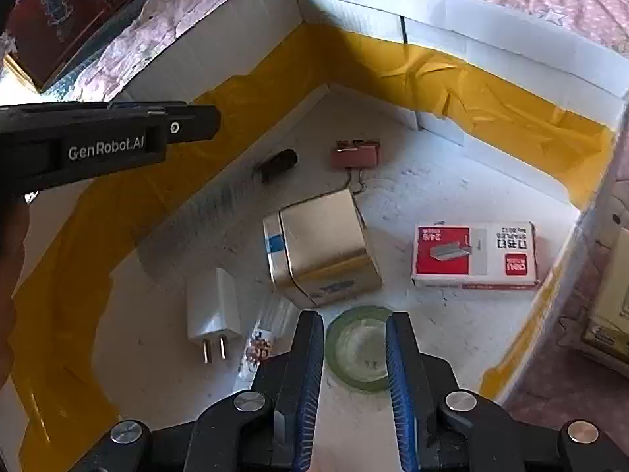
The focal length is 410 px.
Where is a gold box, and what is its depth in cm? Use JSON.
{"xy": [320, 261], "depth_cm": 20.0}
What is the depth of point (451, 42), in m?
0.192
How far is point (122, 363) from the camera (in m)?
0.244
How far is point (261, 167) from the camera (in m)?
0.290
